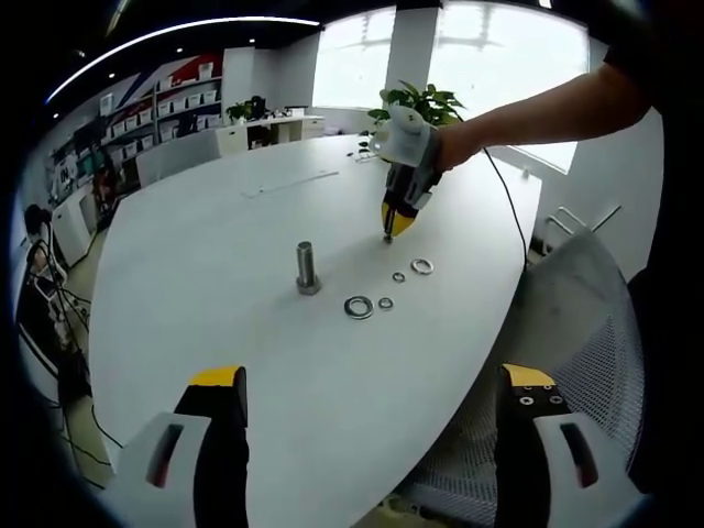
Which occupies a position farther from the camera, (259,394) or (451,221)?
(451,221)

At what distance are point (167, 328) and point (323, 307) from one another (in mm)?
212

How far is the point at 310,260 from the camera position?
0.26 metres

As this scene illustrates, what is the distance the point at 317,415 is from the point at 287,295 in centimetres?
15.4

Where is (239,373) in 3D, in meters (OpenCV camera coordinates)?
(-0.059, 0.049, 0.091)

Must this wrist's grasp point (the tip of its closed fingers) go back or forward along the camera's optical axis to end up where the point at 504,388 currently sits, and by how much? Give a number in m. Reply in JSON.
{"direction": "back", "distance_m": 0.033}

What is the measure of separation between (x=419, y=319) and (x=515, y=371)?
185 millimetres

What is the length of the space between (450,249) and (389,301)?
18.5 centimetres

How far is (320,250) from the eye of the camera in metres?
0.36

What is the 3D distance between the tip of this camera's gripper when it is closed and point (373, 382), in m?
0.10

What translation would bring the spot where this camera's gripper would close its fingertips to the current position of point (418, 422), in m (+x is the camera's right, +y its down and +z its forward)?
(0.047, 0.082, 0.061)

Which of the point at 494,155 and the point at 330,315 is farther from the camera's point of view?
the point at 494,155

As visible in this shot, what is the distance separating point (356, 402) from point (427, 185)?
11.05 inches

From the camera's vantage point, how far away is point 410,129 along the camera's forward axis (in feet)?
0.75

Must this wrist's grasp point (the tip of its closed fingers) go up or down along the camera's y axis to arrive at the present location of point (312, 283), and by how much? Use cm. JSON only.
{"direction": "up", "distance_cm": 4.2}

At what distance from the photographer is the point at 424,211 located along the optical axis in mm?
513

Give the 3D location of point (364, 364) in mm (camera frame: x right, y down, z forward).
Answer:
(1, 95, 221)

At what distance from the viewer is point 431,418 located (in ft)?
0.59

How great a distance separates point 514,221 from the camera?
1.859 feet

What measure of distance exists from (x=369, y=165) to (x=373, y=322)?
0.68 m

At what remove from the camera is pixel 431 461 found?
0.15m

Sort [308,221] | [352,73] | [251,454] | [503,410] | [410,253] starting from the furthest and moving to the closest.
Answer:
[352,73] → [308,221] → [410,253] → [251,454] → [503,410]

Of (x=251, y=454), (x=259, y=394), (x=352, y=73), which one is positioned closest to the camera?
(x=251, y=454)

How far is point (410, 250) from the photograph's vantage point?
385 millimetres

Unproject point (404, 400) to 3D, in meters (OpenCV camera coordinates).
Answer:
(0.038, 0.124, 0.194)

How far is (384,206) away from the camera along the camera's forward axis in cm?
37.1

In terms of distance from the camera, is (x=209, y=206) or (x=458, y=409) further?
(x=209, y=206)
